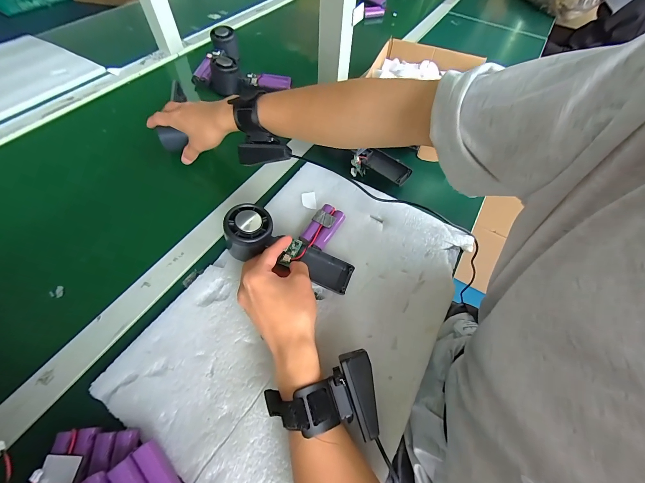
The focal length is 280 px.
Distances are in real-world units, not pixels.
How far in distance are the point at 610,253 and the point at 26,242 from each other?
0.775 m

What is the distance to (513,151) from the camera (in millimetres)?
235

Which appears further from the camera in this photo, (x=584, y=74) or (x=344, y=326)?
(x=344, y=326)

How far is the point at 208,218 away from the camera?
0.405m

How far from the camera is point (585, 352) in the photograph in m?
0.173

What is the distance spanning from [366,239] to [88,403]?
34.9 centimetres

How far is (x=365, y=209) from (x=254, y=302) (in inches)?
8.79

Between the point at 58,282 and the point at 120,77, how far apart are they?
436 mm

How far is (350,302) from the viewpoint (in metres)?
0.340

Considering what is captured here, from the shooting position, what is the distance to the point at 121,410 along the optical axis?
27.0 centimetres

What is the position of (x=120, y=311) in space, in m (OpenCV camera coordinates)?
(-0.239, 0.083, 0.332)

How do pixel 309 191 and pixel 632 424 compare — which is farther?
pixel 309 191

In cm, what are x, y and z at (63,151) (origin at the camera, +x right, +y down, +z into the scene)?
(-47.8, -16.6, 51.8)

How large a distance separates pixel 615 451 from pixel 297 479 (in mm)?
202

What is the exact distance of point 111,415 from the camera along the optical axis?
26.7 centimetres

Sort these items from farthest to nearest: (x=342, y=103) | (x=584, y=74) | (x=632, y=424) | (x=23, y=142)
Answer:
(x=23, y=142)
(x=342, y=103)
(x=584, y=74)
(x=632, y=424)

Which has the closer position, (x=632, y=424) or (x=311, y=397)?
(x=632, y=424)

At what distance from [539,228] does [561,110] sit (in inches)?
4.01

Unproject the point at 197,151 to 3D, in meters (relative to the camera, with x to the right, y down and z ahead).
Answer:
(-0.187, -0.136, 0.421)

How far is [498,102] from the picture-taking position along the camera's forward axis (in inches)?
9.21

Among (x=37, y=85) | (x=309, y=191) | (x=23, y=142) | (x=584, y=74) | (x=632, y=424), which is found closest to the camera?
(x=632, y=424)

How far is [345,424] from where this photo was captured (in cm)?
25.0

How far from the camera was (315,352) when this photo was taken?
248 mm
